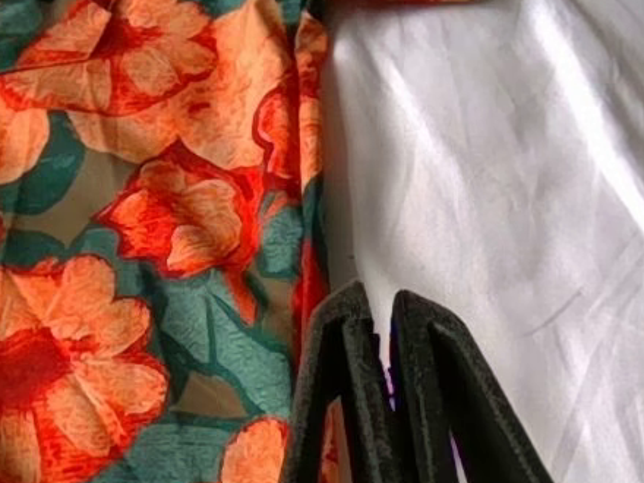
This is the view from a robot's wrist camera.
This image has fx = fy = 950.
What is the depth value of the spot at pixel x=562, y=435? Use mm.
305 millimeters, roughly.
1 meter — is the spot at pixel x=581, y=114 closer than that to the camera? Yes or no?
yes
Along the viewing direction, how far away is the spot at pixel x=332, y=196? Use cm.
Around 37.8 centimeters.
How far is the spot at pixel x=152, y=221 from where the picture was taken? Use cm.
I'd estimate 36.3 centimeters.
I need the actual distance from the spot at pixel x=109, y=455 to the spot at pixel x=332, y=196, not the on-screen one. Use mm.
Somewhere around 136 millimeters.
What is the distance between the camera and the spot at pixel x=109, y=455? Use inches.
That's 12.0 inches.
